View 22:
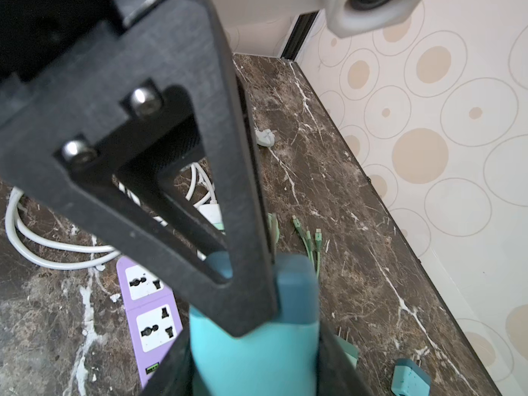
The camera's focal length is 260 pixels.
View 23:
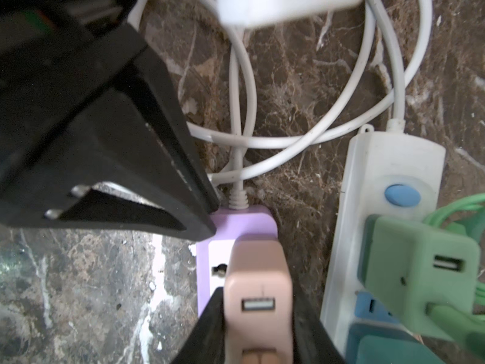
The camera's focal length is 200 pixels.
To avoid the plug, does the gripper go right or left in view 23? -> left
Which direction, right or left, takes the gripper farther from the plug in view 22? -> left
